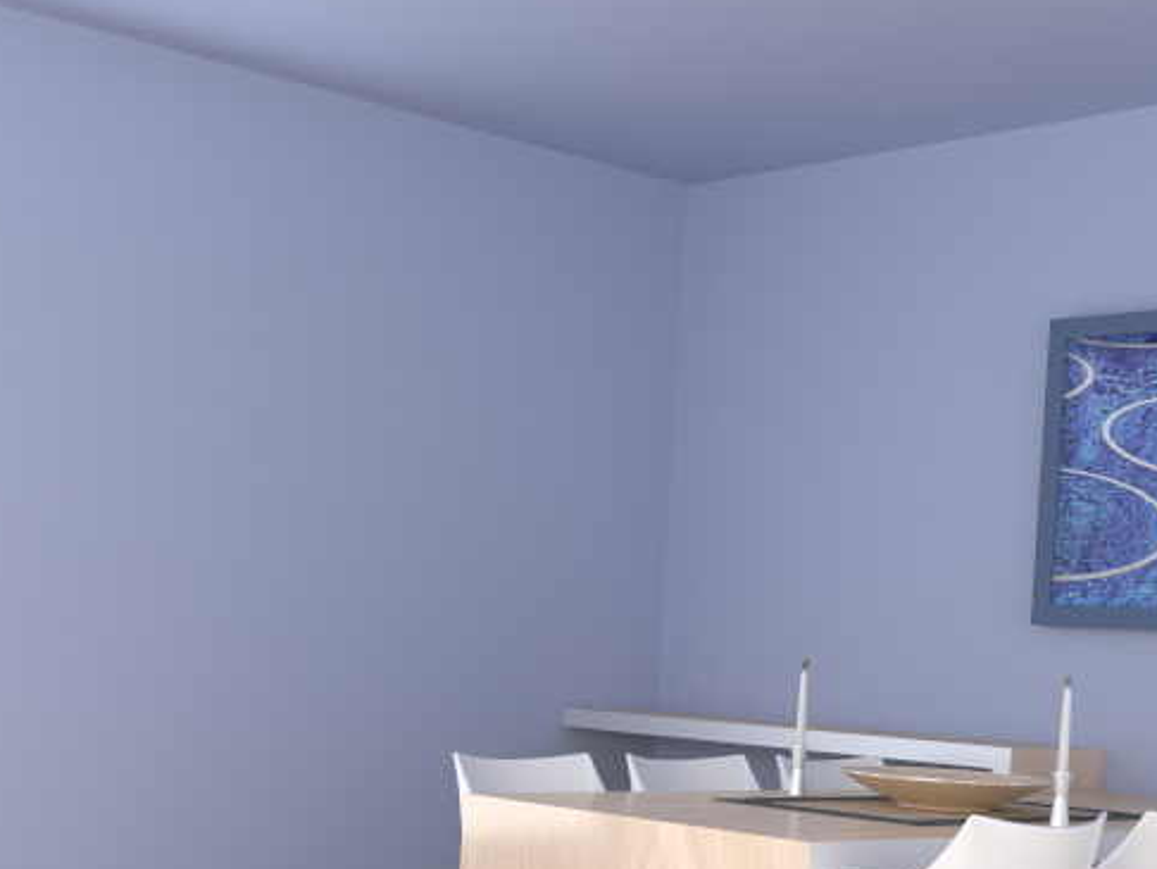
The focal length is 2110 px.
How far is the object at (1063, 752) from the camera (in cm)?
466.9
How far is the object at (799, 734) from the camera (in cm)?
524.0
